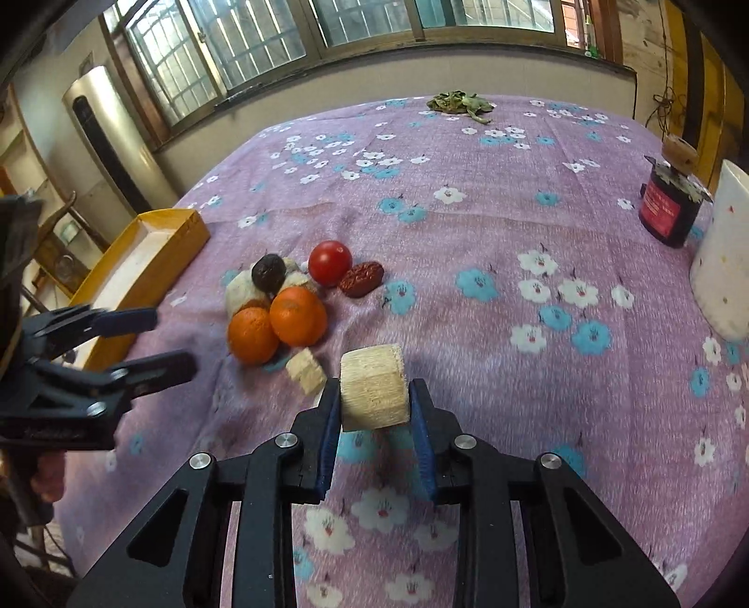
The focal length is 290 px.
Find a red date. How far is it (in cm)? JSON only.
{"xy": [362, 278], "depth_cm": 17.5}
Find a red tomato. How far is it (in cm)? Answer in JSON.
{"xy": [331, 262], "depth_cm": 17.5}
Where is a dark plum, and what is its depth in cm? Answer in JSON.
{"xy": [269, 272], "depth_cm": 17.4}
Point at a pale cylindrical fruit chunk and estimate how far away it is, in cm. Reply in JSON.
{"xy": [374, 394], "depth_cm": 10.6}
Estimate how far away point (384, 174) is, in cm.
27.6
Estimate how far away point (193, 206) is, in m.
0.41
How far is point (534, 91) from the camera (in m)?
0.73
